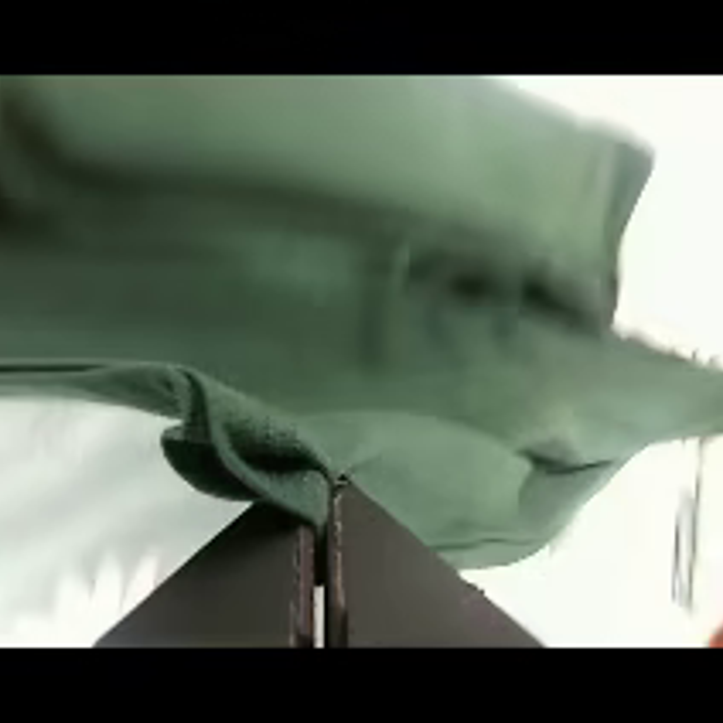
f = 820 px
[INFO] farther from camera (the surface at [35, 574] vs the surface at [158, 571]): the surface at [158, 571]
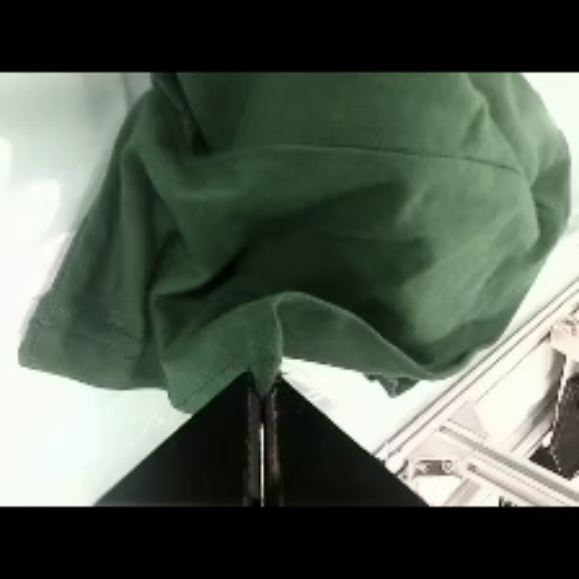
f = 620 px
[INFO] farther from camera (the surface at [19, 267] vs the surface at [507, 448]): the surface at [507, 448]
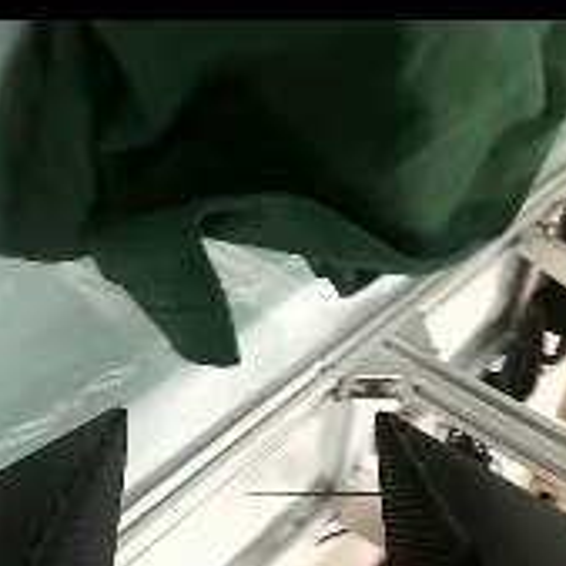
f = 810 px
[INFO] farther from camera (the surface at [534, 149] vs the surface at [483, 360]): the surface at [483, 360]
